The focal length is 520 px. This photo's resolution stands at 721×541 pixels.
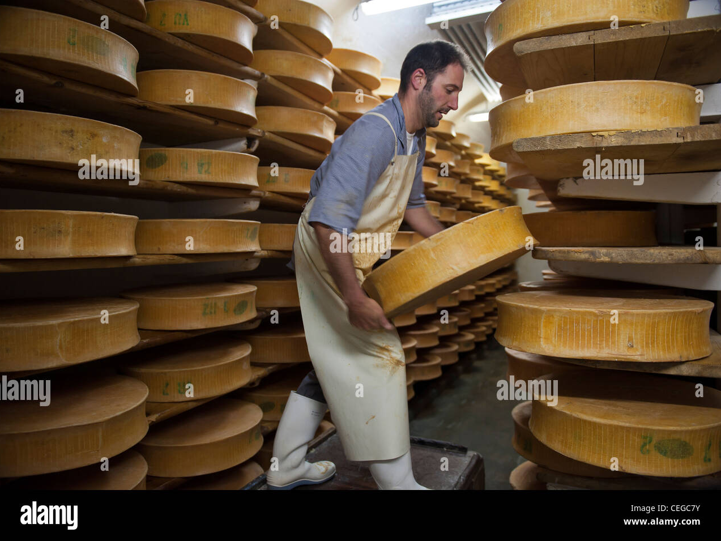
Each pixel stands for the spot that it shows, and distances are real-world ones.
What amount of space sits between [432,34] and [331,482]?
446 centimetres

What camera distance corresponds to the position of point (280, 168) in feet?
8.36

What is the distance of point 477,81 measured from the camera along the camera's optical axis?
6.29 meters

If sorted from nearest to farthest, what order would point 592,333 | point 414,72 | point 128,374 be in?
point 592,333
point 414,72
point 128,374

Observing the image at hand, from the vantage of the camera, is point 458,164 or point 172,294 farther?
point 458,164

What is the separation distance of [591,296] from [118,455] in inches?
67.9

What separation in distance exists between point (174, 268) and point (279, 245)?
1.82 ft

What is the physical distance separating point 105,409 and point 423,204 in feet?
4.58

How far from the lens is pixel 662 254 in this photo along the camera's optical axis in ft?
4.71

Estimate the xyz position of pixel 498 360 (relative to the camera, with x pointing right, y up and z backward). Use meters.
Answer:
(1.51, -0.98, -5.63)

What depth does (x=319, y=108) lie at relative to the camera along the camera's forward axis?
2.81 meters

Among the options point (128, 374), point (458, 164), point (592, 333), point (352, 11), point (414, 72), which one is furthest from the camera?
point (458, 164)

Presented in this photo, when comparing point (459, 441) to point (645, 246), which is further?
point (459, 441)

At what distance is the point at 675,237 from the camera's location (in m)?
2.48

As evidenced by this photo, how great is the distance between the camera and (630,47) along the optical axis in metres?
1.51

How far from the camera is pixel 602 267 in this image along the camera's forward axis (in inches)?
73.0

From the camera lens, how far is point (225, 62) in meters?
2.13

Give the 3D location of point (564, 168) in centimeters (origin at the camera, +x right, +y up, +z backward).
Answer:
(67, 33, -170)

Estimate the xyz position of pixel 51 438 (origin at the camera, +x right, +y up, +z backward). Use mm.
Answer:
(-850, -462, -1421)

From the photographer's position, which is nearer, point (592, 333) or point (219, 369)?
point (592, 333)

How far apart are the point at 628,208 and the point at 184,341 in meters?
2.06

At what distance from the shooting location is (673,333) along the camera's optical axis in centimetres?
139

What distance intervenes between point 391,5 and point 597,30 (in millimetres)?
2332
